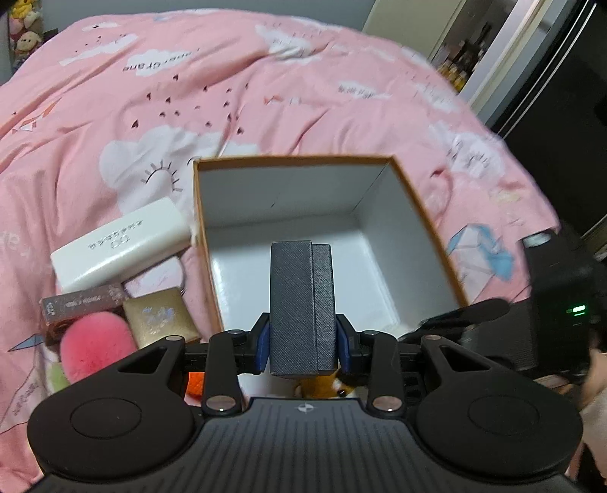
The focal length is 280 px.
Give an estimate of the distance between the point at 515,106 and the point at 458,55. (in cm) 306.0
Is there a gold square box in this image? Answer yes or no. yes
